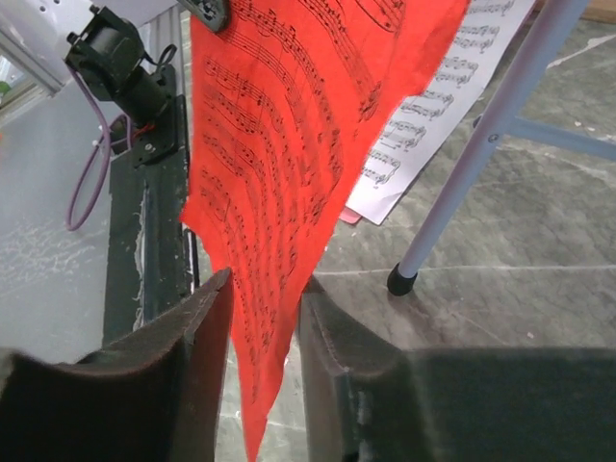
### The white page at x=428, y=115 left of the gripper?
No

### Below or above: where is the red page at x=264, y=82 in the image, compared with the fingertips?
Above

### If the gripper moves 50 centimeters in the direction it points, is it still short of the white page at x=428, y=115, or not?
No

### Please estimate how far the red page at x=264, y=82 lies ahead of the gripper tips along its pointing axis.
~3.9 inches

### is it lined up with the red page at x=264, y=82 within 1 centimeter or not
No

